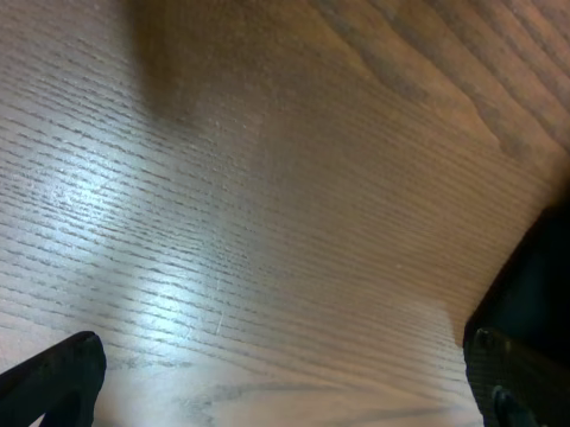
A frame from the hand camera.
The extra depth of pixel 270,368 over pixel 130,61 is 8.9 centimeters.
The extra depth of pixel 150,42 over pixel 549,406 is 8.2 centimeters.
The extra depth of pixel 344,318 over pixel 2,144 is 8.2 centimeters.
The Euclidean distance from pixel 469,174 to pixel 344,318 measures 11.0 centimeters.
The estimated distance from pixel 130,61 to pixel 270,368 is 18.7 centimeters.
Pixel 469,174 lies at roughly 21.0 centimeters from the camera.
